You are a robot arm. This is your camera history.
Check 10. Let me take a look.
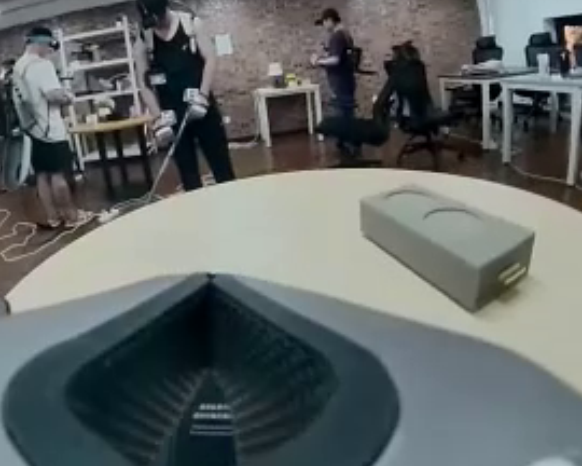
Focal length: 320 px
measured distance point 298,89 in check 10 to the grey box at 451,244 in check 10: 3.87m
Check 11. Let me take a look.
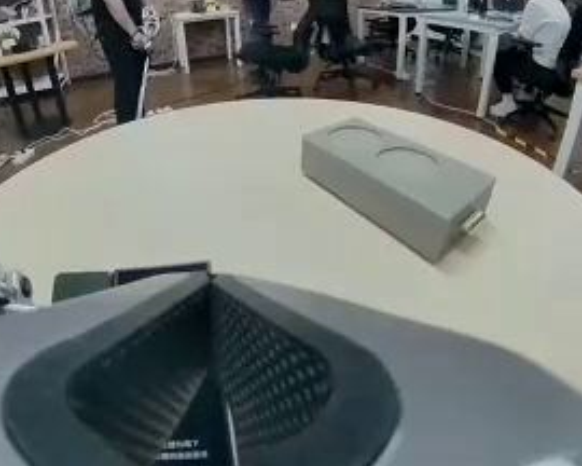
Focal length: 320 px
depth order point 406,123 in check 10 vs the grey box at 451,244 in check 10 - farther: Point 406,123 in check 10
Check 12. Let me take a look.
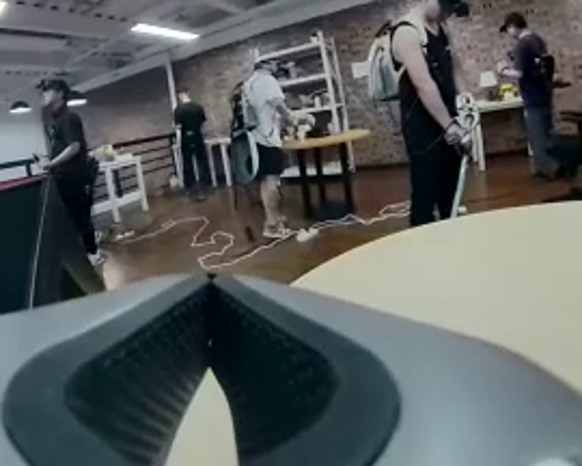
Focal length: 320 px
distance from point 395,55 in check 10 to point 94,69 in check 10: 3.89m
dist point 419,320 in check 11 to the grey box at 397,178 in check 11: 0.16m
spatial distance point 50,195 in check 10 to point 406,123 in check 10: 3.04m
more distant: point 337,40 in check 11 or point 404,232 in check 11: Point 337,40 in check 11
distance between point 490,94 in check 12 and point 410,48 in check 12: 2.91m
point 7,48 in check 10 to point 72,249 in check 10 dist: 5.03m
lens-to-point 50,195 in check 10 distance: 2.12m
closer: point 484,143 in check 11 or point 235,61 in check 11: Point 484,143 in check 11
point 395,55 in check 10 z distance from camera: 2.43m
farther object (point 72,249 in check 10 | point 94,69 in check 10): Point 94,69 in check 10
